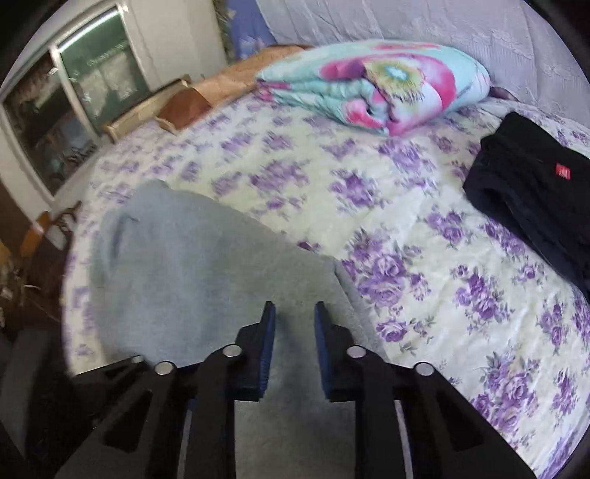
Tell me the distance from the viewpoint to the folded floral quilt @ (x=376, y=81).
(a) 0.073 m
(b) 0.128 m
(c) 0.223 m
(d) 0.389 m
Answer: c
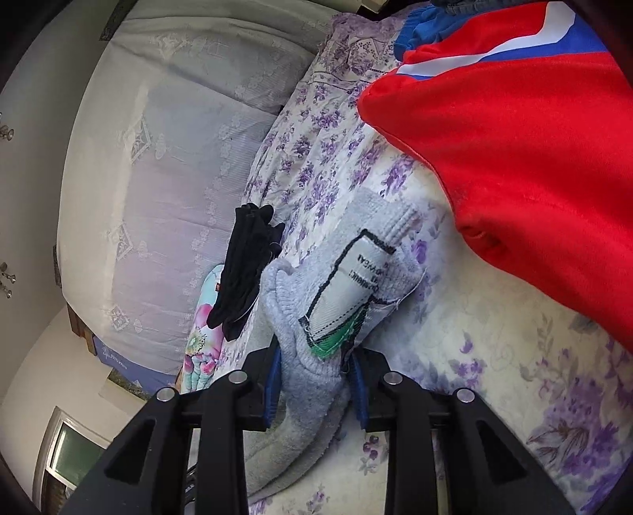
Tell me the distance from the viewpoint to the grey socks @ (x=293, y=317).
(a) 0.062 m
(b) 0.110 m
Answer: b
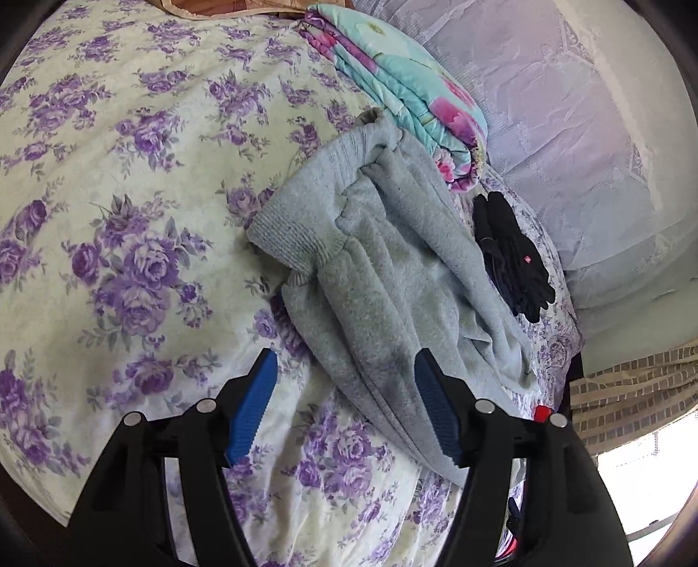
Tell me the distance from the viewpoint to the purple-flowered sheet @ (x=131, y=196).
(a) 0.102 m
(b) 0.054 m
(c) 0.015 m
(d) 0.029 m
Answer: a
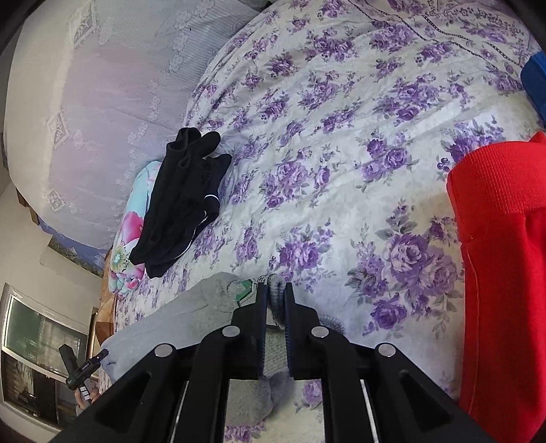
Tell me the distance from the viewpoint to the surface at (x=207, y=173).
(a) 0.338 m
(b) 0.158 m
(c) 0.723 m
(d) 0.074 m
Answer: a
